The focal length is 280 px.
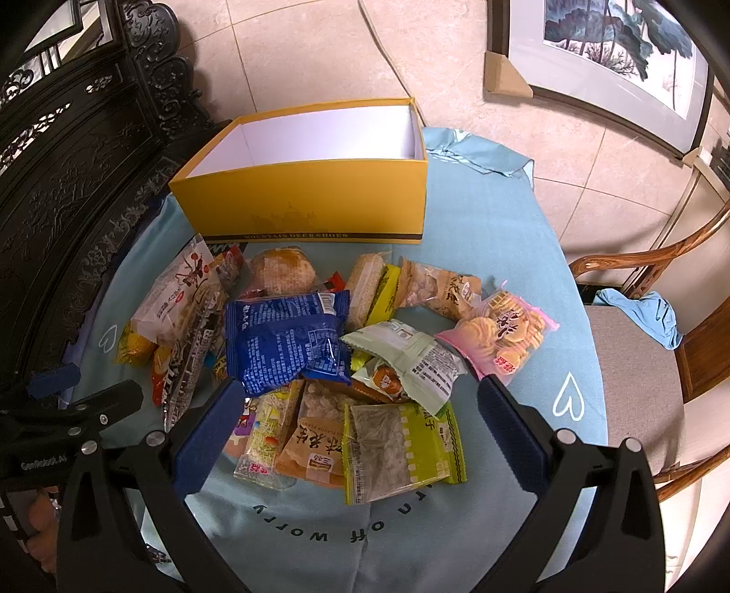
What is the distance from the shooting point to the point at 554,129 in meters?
0.423

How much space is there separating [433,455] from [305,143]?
513 millimetres

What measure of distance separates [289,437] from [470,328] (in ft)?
0.603

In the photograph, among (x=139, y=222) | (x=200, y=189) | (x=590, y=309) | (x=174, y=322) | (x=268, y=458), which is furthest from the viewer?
(x=590, y=309)

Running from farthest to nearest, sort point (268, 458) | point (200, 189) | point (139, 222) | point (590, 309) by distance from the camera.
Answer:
point (590, 309) > point (139, 222) > point (200, 189) > point (268, 458)

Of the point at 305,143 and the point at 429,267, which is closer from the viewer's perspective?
the point at 429,267

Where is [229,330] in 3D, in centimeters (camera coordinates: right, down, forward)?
(-11.7, 2.8, 22.5)

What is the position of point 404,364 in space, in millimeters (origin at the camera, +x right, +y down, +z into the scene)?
(28, 44, 183)

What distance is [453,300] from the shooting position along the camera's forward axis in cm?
26.0

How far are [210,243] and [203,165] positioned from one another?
4.99 inches

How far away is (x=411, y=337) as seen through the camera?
215mm

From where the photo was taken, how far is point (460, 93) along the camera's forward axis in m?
0.417

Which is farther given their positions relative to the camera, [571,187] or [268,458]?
[571,187]

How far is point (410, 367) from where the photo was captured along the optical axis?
0.185 meters

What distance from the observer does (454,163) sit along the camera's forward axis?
447mm

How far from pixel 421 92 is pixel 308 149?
25.1 centimetres

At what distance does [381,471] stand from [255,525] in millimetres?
133

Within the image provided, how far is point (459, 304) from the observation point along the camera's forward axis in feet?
0.845

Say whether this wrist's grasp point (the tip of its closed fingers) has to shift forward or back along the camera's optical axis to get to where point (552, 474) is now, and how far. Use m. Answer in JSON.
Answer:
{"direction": "back", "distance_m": 0.079}

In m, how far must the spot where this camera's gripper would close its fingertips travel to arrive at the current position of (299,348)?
0.090

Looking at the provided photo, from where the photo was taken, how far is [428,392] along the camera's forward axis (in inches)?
6.93

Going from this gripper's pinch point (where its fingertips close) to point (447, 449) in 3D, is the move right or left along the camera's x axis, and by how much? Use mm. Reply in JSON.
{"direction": "right", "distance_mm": 70}

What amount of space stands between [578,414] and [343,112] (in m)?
0.532

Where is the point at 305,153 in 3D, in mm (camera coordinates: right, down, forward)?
(-108, -274, 470)

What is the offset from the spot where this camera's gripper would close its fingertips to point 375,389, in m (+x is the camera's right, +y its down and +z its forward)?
(0.010, 0.039, 0.097)

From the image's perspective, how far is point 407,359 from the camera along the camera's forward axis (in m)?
0.187
